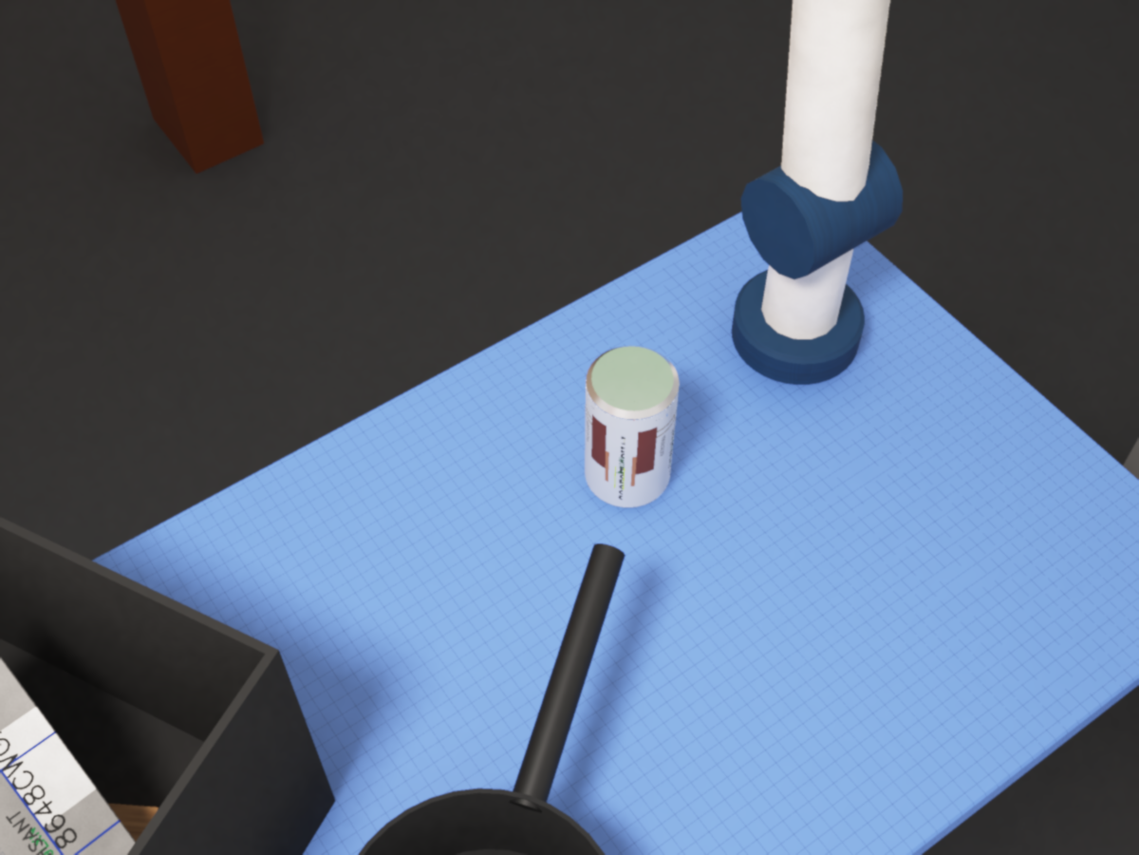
Q: Length of the straight line joining pixel [1029, 85] and the can at [629, 425]? Tell me briefly.
A: 204.0 cm or so.
Q: Pick the farther one: the can at [629, 425] or pixel [1030, 2]. Answer in a sentence.
A: The farther one is pixel [1030, 2].
Q: Please estimate how far pixel [1030, 2] lies from pixel [847, 322]. Tell me briefly.
A: Close to 202.9 cm.
Q: What's the range from the camera to pixel [180, 674]? Tell me briefly.
A: Looks like 85.2 cm.
Q: What is the distance between the camera and pixel [272, 844]? Tell me briefly.
A: 84.8 cm from the camera.
